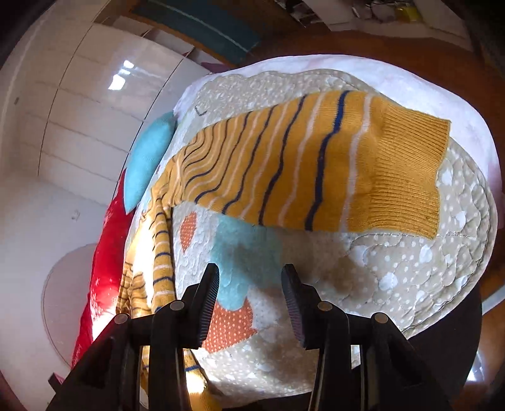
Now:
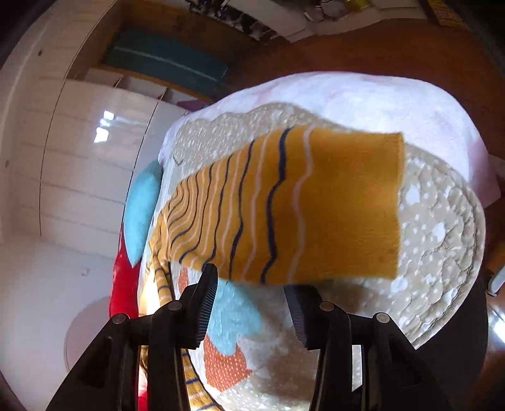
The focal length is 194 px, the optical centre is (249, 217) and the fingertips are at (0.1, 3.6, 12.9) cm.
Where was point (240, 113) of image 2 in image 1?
[287, 74]
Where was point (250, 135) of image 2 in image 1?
[297, 92]
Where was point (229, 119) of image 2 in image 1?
[272, 77]
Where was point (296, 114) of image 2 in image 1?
[352, 83]
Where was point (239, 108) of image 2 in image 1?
[284, 69]
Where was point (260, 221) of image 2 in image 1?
[306, 165]
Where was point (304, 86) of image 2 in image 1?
[360, 64]
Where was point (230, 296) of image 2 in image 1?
[250, 241]
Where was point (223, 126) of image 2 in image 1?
[264, 82]
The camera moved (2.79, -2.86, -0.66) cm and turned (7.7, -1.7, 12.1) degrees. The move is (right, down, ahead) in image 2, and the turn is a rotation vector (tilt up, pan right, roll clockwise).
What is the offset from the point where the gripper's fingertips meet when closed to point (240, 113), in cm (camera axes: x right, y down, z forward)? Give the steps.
Match in image 1: (287, 74)
Lens distortion: large, but it mostly cancels out here
Corrected for the turn = (287, 74) rotated by (-7.7, 1.7, -12.1) degrees = (264, 105)
Shift in x = 264 − 240 = 24 px
Pixels from centre = 264 − 249 = 15 px
Depth = (focal length × move right − pixels from centre × move ahead) ÷ shift = (194 × 2.79 − 15 × (-0.66)) ÷ 24 = (541.26 − (-9.9)) ÷ 24 = 551.16 ÷ 24 = 23.0 cm
Right of the camera ≈ -1.1 cm
Down from the camera ≈ -13.7 cm
Offset = (right, down, depth) − fingertips = (-1.1, -13.7, 23.0) − (0.1, 3.6, 12.9) = (-1.2, -17.3, 10.1) cm
Between the fingers? no
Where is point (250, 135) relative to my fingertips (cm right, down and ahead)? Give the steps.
Match in image 1: (297, 92)
Lens distortion: too large to triangulate
Depth ≈ 19.1 cm
Right of the camera ≈ 0.1 cm
Down from the camera ≈ -8.6 cm
Offset = (right, down, depth) − fingertips = (0.1, -8.6, 19.1) − (0.1, 3.6, 12.9) = (0.0, -12.2, 6.2) cm
Between the fingers? no
